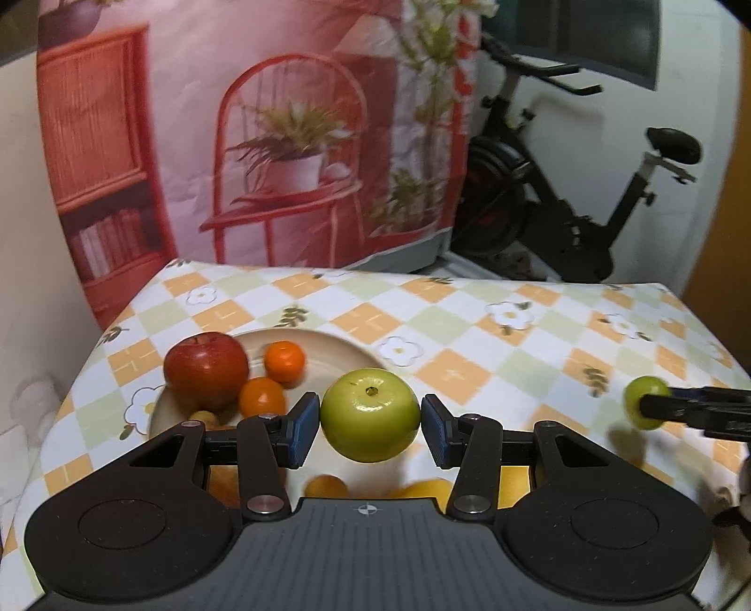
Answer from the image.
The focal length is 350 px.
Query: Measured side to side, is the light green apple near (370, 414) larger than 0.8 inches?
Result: Yes
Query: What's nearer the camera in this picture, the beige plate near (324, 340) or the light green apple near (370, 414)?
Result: The light green apple
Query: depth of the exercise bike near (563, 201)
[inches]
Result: 37.9 inches
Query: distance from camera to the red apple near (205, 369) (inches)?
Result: 9.0 inches
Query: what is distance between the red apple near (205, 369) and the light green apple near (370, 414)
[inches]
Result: 5.9 inches
